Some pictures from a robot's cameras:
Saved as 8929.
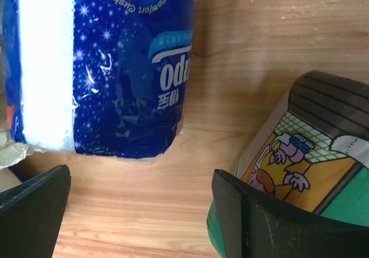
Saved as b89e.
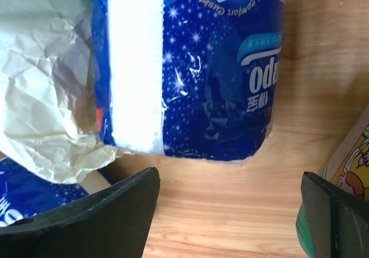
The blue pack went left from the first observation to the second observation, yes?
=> no
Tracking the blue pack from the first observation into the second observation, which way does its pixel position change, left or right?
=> right
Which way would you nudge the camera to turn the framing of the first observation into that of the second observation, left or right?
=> left
